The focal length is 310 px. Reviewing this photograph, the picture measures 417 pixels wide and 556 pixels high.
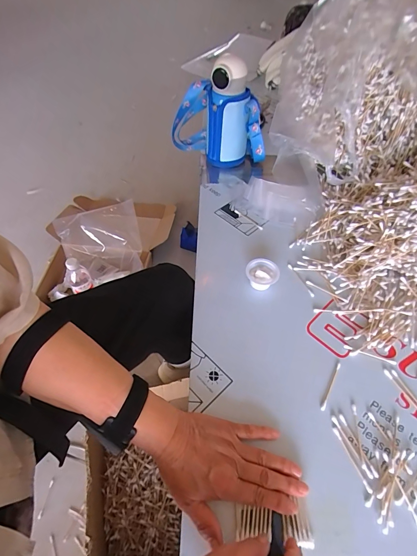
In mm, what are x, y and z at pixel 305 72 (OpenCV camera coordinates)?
(209, -442, 666)

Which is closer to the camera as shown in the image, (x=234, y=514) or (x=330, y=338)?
(x=234, y=514)

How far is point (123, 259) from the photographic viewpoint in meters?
1.061

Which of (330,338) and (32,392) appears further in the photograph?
(330,338)

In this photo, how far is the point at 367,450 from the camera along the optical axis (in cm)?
37.7

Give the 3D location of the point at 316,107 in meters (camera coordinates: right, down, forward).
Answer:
(0.222, -0.350, 0.638)

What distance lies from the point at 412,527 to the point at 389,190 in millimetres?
441

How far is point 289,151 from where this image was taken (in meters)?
0.598

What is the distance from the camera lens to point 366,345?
1.490ft

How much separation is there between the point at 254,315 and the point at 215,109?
16.99 inches

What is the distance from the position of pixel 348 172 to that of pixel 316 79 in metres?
0.207

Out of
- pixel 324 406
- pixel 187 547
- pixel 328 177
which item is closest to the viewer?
pixel 187 547

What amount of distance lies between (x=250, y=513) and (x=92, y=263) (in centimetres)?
90.9

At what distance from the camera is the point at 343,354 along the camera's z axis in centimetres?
45.1

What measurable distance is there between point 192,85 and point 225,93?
10.1 centimetres

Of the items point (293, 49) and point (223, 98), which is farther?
point (293, 49)

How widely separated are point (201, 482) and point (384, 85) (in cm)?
70.5

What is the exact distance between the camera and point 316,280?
52.8cm

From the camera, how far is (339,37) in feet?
1.894

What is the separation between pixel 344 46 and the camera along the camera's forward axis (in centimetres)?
56.6

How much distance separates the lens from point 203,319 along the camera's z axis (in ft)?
1.595

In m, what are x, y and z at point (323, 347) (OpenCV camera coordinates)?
(0.170, 0.103, 0.458)

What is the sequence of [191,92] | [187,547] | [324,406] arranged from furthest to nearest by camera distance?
[191,92] → [324,406] → [187,547]
